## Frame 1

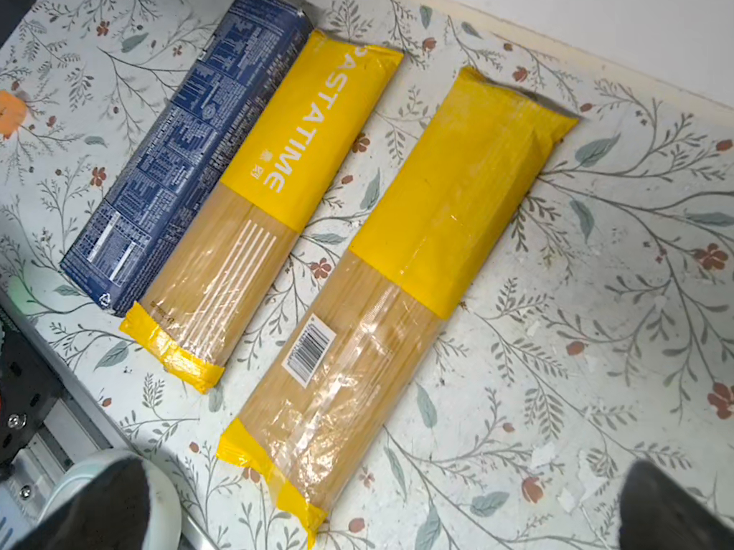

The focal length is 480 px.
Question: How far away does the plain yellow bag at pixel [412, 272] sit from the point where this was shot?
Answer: Approx. 12.0 inches

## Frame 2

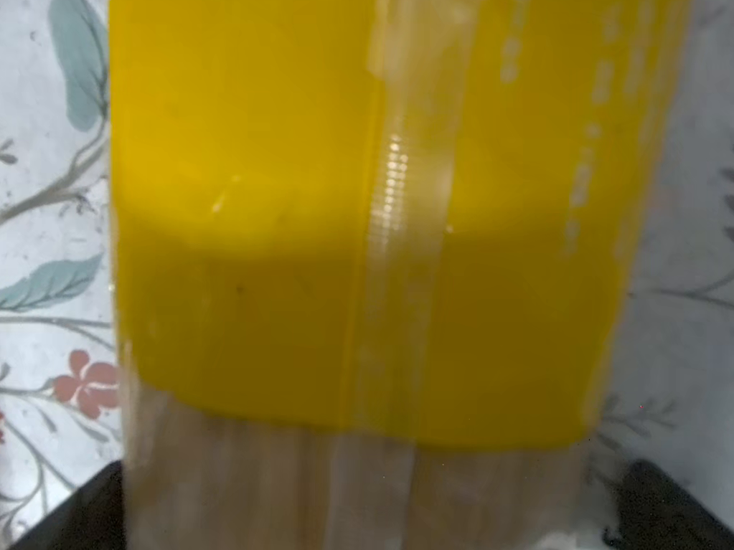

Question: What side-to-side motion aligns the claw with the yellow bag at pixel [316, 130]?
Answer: 0.3 inches left

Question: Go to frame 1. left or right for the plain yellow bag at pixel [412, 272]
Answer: Right

